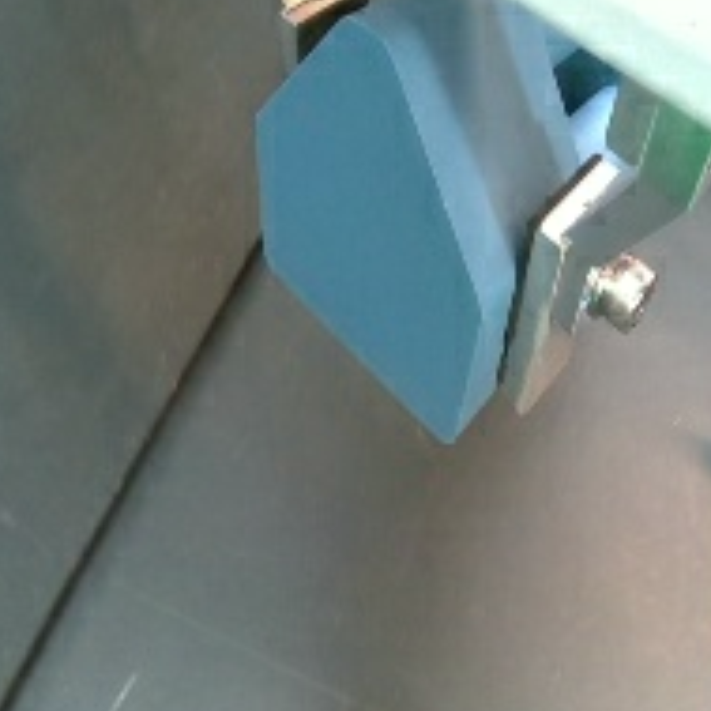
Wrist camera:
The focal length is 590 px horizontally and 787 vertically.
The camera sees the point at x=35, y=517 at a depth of 7 inches.
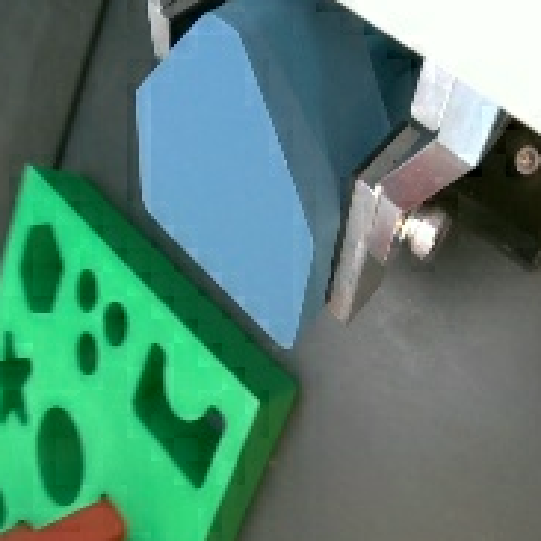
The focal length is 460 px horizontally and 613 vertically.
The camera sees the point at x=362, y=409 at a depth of 10 inches.
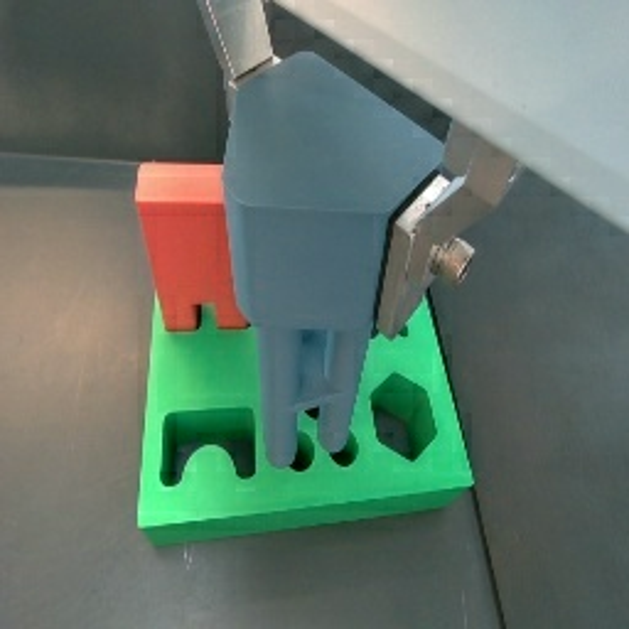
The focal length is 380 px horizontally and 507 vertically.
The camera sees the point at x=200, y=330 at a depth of 12 inches.
